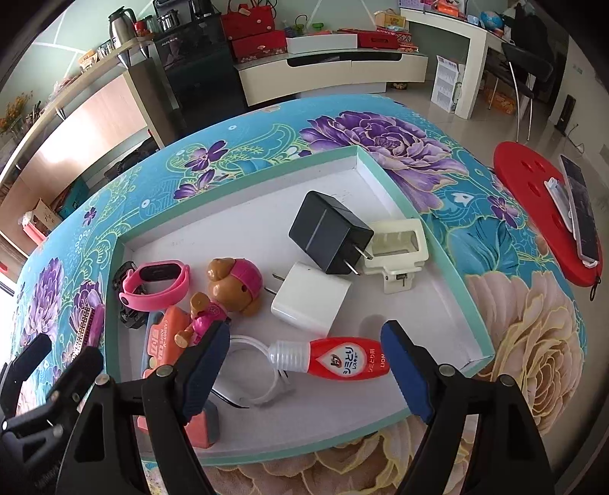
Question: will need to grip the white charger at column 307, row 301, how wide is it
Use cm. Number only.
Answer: 4.1

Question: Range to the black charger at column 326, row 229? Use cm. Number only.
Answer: 15.2

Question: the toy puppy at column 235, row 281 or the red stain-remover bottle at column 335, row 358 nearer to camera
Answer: red stain-remover bottle

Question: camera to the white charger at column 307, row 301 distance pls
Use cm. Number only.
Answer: 14.7

